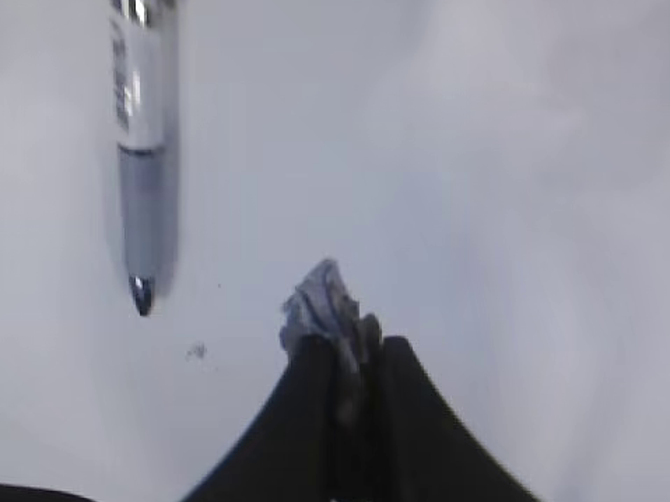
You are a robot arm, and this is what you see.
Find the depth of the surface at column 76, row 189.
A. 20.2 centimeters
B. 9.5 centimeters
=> A
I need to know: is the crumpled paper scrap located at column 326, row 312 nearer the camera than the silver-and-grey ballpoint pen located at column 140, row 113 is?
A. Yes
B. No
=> A
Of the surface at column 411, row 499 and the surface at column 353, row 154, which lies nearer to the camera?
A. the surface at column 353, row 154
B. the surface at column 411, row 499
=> B
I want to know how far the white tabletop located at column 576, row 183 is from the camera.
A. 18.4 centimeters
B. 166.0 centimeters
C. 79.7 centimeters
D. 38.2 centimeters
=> A
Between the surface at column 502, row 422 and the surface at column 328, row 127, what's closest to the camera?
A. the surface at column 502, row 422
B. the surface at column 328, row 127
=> B
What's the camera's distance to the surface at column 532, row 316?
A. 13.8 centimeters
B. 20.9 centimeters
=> B
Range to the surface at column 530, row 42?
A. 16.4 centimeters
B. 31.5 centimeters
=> A
